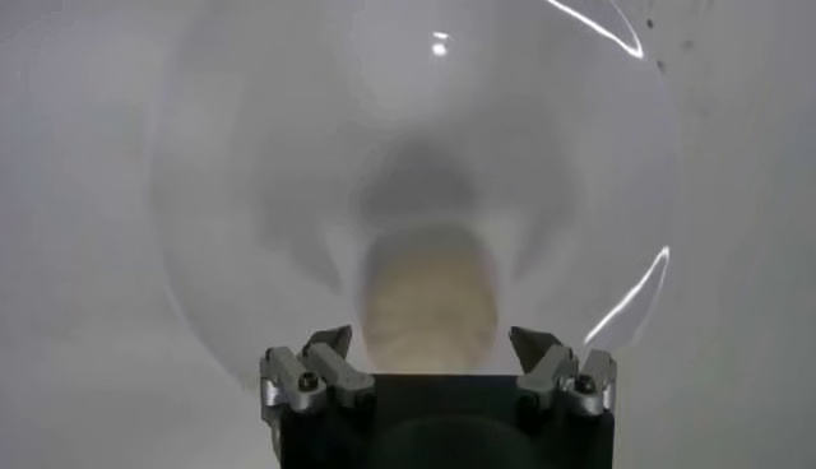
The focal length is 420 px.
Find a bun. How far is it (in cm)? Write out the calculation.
Position in the image: (427, 306)
Opposite edges: (362, 297), (496, 297)
Size in the image = 496 − 362 = 134 px
Real size ≈ 8.5 cm
Distance = focal length × real size ÷ size in the image = 420 × 8.5 ÷ 134 = 26.6 cm
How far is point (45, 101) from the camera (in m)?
0.247
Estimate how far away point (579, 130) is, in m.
0.265
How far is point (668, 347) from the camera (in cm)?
28.2
